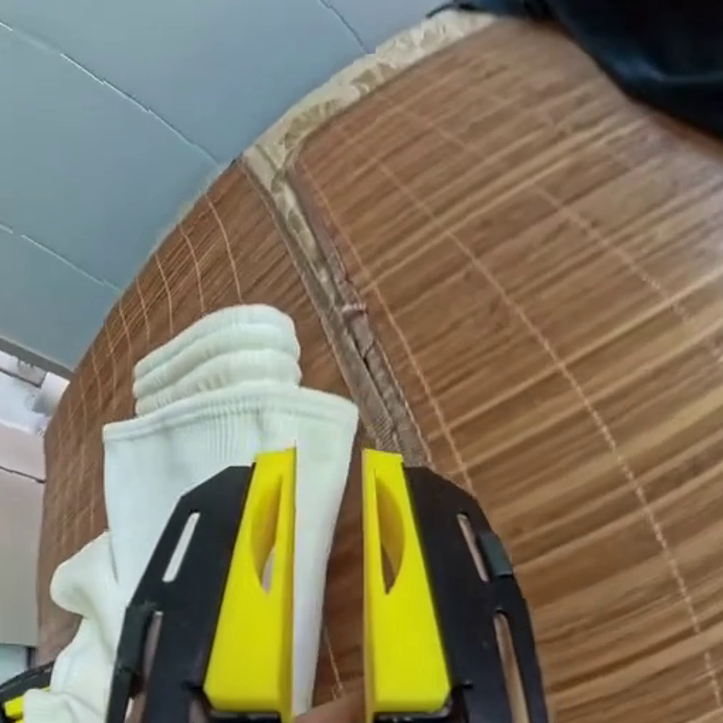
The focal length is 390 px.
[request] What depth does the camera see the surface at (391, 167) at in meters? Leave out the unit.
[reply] 0.376
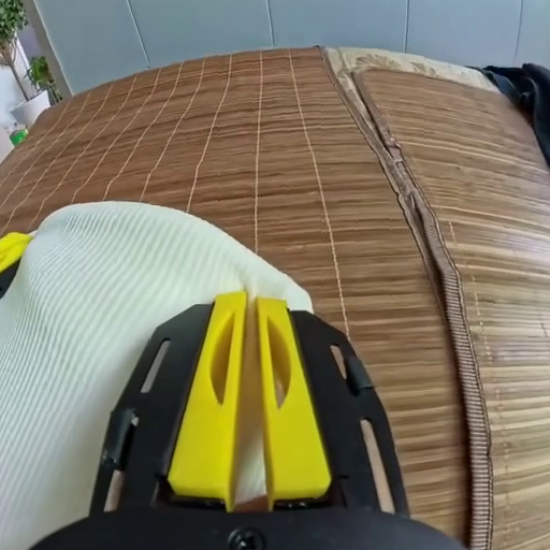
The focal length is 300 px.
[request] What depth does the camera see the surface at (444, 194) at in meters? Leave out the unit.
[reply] 0.292
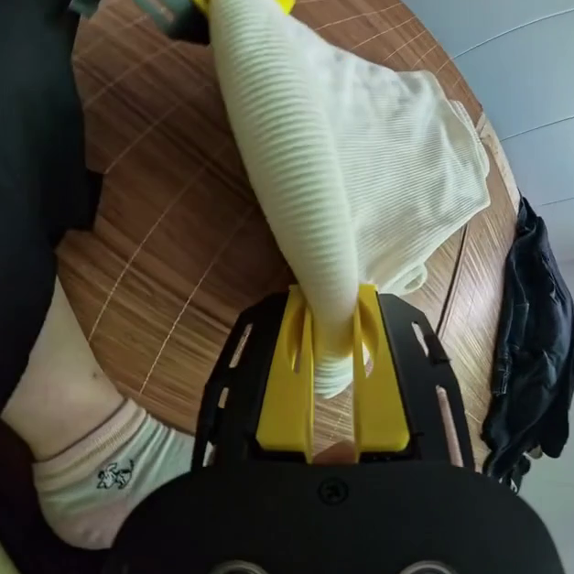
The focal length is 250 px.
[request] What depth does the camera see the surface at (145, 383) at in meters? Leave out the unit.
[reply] 0.212
